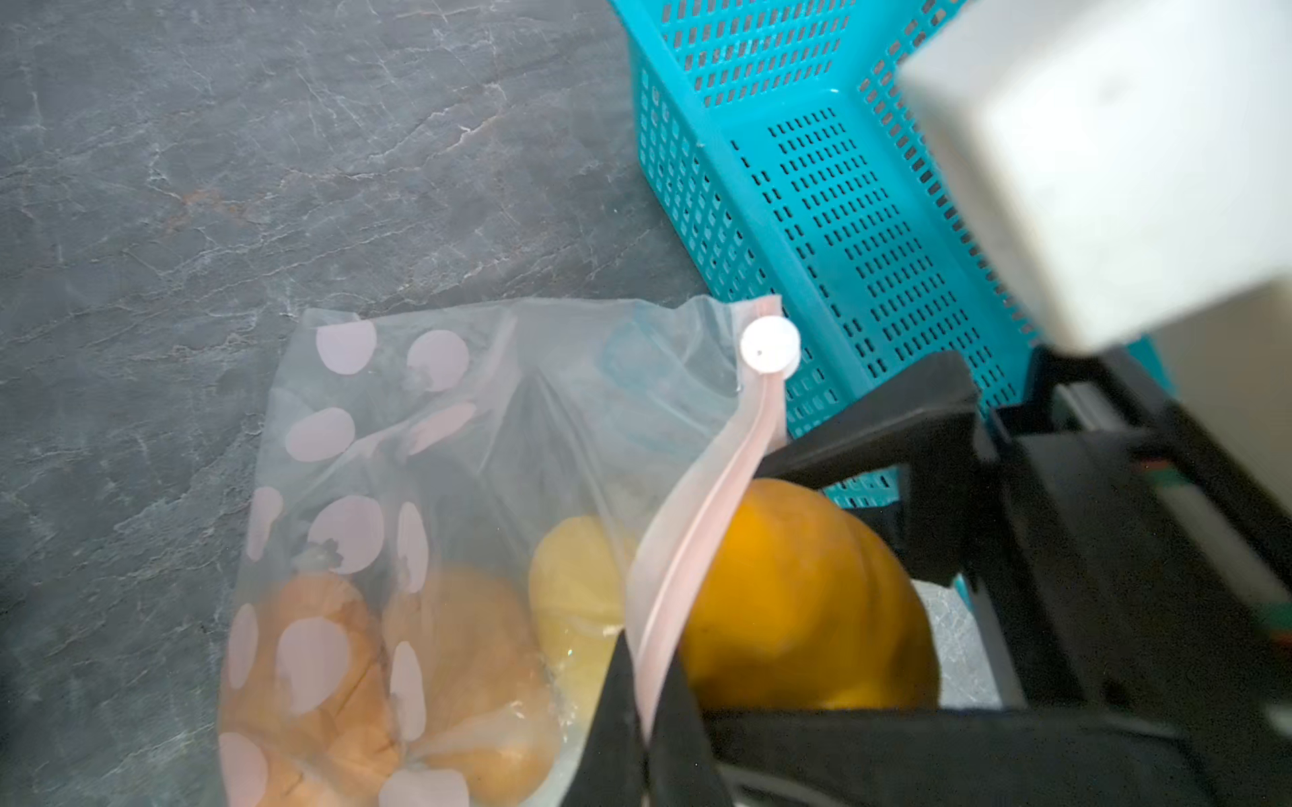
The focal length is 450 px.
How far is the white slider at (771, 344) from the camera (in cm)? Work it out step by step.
True size ~ 1.6 cm
Endpoints: (742, 336), (801, 353)
Size in pixels = sqrt((801 - 742)**2 + (353 - 336)**2) = 61 px
Depth = focal length * true size / size in pixels = 450 * 1.6 / 61 = 11.8 cm
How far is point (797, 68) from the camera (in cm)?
32.9
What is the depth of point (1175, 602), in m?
0.064
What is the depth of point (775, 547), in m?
0.093
